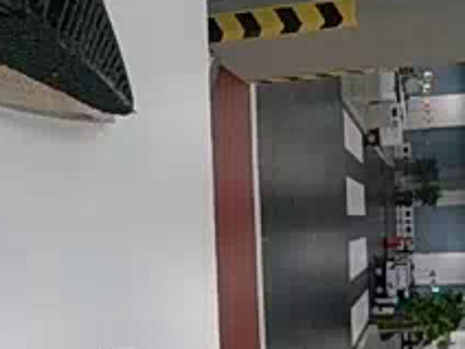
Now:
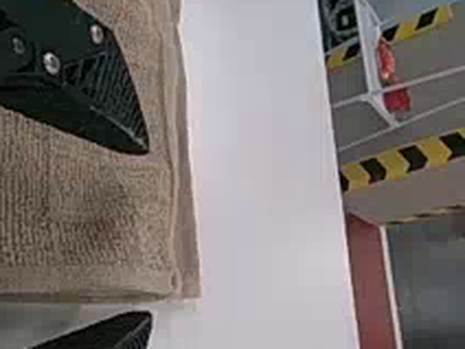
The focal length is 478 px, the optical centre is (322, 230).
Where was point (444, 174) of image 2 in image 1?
[315, 41]
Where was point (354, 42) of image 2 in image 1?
out of view
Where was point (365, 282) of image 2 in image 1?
[230, 136]
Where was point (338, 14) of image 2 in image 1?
out of view
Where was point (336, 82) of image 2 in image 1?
out of view
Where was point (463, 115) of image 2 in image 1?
out of view
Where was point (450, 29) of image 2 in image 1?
out of view
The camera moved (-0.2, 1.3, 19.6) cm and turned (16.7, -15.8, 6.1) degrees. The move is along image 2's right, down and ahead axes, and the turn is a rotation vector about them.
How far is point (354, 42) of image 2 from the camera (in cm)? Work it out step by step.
Match in image 1: out of view, so can't triangulate
Depth ≈ 234.0 cm
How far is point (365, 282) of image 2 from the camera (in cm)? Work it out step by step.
Match in image 1: (230, 136)
Lens distortion: small
With the camera's turn undone = (230, 136) rotated by (-16.7, 15.8, -6.1) degrees = (362, 281)
Parallax in x = 362 − 365 = -3 px, too small to triangulate
Depth ≈ 258.0 cm
